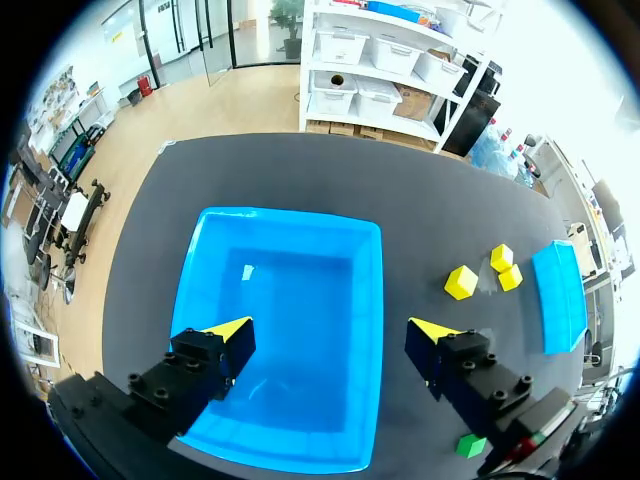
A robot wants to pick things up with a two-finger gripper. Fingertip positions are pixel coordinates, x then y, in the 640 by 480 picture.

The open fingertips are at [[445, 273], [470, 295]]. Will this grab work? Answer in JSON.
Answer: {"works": true}

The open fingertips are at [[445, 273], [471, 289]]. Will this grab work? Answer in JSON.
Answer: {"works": true}

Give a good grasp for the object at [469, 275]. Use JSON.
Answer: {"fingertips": [[442, 263], [473, 303]]}

